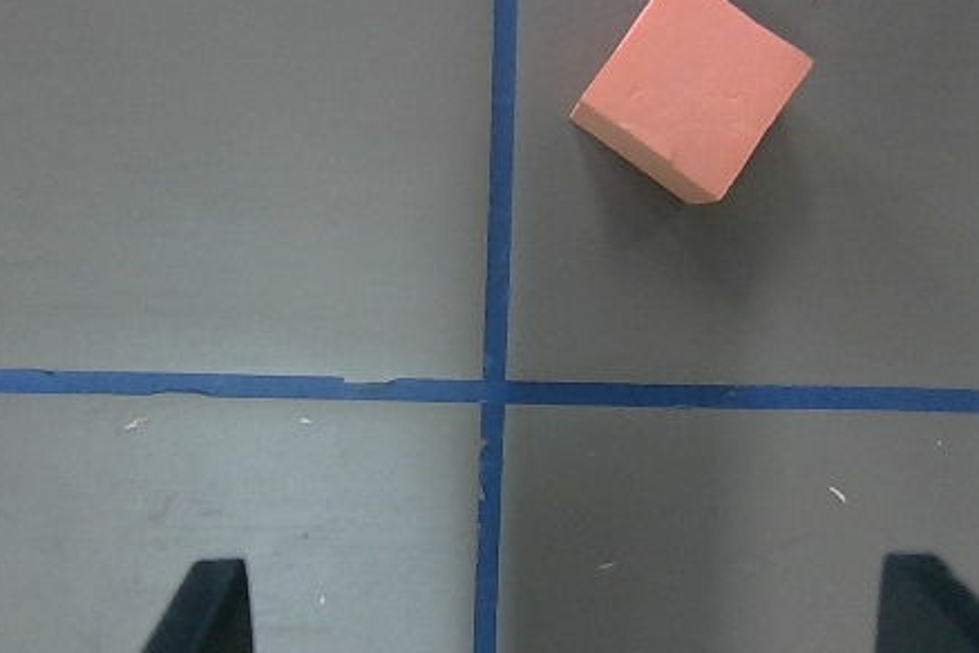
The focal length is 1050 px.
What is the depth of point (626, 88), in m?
0.375
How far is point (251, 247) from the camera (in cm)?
44.1
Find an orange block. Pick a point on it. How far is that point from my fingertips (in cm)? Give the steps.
Where the fingertips would meet: pixel (563, 581), depth: about 15.9 cm
Orange block: pixel (685, 97), depth: about 37.5 cm
Ahead = object depth - fingertip depth = 37.5 - 15.9 = 21.6 cm
Right of the fingertips: about 5.9 cm
Down from the fingertips: about -12.1 cm
Straight-line distance = sqrt(ahead^2 + right^2 + down^2) = sqrt(21.6^2 + 5.9^2 + (-12.1)^2) = 25.5 cm
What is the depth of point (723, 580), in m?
0.451
